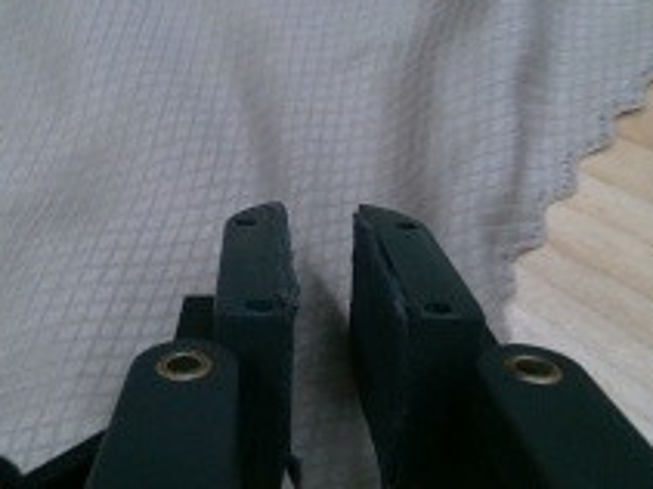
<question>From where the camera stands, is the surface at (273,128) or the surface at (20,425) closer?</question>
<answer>the surface at (20,425)</answer>
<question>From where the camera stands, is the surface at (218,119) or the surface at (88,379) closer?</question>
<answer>the surface at (88,379)</answer>
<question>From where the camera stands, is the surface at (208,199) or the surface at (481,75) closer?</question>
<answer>the surface at (208,199)</answer>
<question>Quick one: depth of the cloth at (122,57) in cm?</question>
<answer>14 cm</answer>
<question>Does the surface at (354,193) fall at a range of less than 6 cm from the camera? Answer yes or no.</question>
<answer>no</answer>
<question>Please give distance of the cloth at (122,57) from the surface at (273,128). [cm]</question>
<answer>4 cm</answer>
